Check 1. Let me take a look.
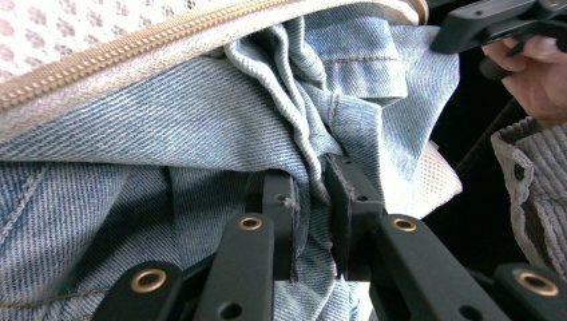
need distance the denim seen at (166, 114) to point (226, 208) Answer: 54 mm.
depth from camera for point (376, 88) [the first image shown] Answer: 117 mm.
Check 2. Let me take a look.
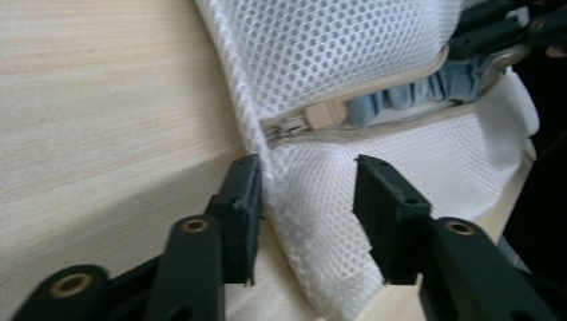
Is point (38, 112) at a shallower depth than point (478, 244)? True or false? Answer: False.
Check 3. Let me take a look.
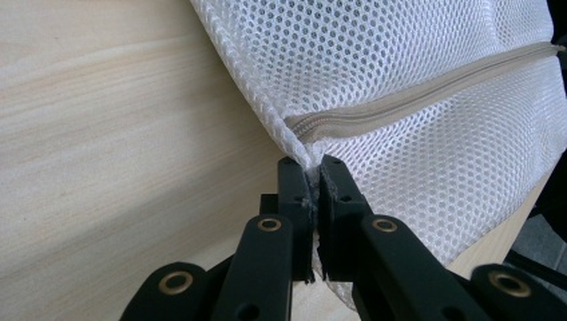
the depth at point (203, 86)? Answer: 155 mm.
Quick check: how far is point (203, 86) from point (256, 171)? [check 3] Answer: 54 mm.
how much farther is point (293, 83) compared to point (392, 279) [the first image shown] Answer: 23 mm.
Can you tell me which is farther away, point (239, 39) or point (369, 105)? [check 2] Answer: Point (369, 105).
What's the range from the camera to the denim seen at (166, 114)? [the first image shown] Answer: 79 mm.
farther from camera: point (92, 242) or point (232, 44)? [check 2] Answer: Point (232, 44).
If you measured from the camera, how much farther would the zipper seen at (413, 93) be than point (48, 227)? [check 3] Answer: 79 mm.
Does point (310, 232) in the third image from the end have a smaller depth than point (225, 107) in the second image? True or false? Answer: True.
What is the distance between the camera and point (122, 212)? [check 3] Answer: 118 mm.
